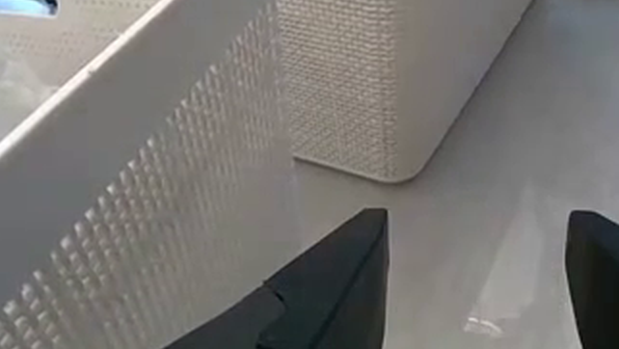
- range to the spot at (x=365, y=268): 8.4 centimeters
- camera-to-spot at (x=317, y=278) distance: 7.9 centimeters
- nearer item, the spot at (x=400, y=259) vs the spot at (x=236, y=197): the spot at (x=236, y=197)
- depth at the spot at (x=216, y=209): 19.4 centimeters
- the spot at (x=238, y=27) range from camera: 18.5 centimeters
- the spot at (x=550, y=149) distance to camera: 42.7 centimeters
- range the spot at (x=400, y=259) to the spot at (x=238, y=27): 22.7 centimeters
- direct distance the spot at (x=216, y=209)–the spot at (x=550, y=149): 30.8 centimeters
